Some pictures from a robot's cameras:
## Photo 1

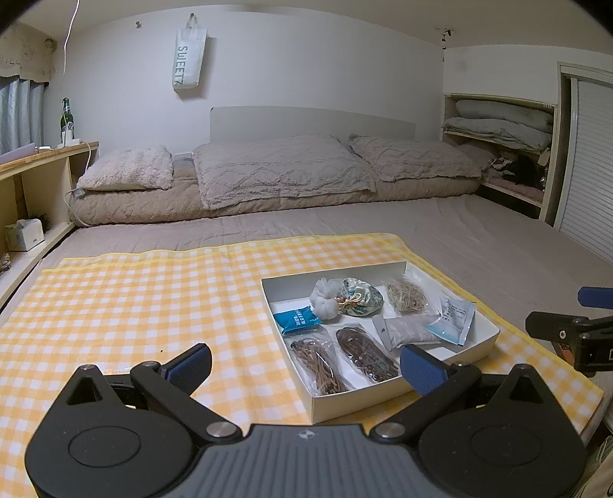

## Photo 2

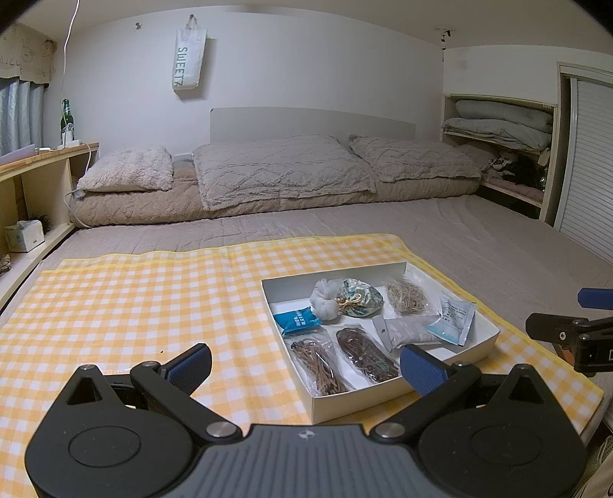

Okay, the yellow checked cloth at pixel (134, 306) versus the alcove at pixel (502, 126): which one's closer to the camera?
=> The yellow checked cloth
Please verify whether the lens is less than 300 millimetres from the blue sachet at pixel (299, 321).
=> No
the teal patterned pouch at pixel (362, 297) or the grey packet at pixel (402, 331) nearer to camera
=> The grey packet
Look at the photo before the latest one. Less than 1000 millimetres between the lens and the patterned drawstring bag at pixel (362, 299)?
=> Yes
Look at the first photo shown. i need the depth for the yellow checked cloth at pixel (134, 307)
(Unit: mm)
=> 475 millimetres
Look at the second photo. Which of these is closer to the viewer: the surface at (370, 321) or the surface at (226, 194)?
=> The surface at (370, 321)
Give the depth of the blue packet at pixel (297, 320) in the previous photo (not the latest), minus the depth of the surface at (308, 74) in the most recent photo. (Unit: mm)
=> -712 millimetres
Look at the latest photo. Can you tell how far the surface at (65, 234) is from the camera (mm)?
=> 718 millimetres
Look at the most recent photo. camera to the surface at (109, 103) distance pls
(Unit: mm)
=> 891 millimetres
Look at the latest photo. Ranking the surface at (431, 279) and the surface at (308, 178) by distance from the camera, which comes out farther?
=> The surface at (308, 178)
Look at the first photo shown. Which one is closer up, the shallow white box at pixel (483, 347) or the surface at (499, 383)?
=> The surface at (499, 383)
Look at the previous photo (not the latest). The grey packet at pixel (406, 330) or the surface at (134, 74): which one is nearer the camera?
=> The grey packet at pixel (406, 330)
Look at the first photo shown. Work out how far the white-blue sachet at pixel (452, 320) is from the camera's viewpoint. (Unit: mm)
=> 409 millimetres
